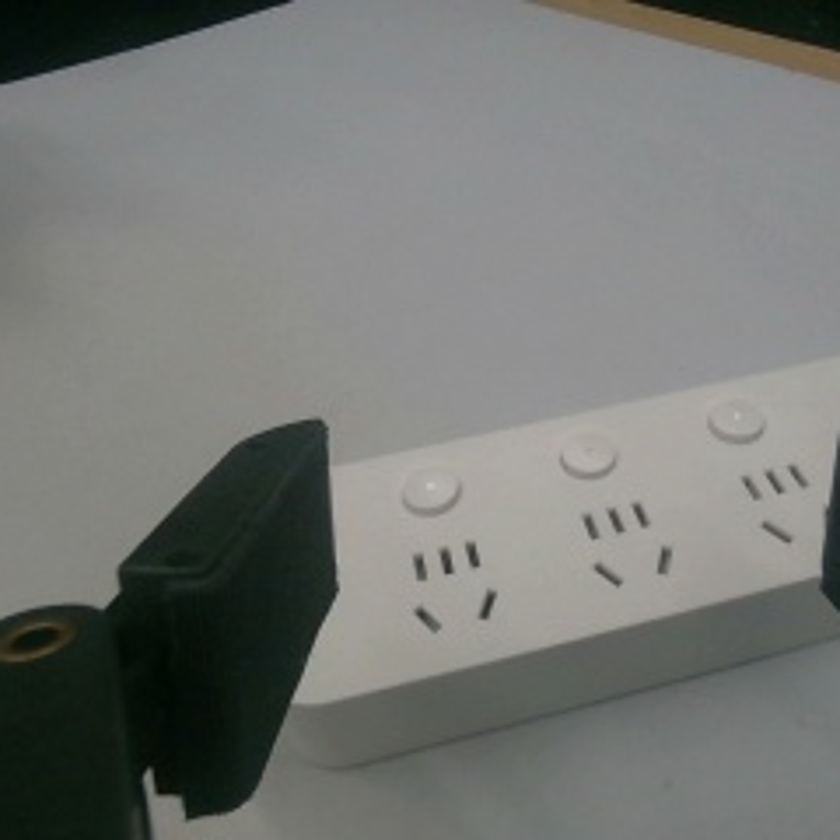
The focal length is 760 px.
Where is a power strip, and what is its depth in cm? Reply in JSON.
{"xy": [663, 526], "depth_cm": 18.3}
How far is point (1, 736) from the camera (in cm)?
5.2
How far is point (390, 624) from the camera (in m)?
0.168
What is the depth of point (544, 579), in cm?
17.4
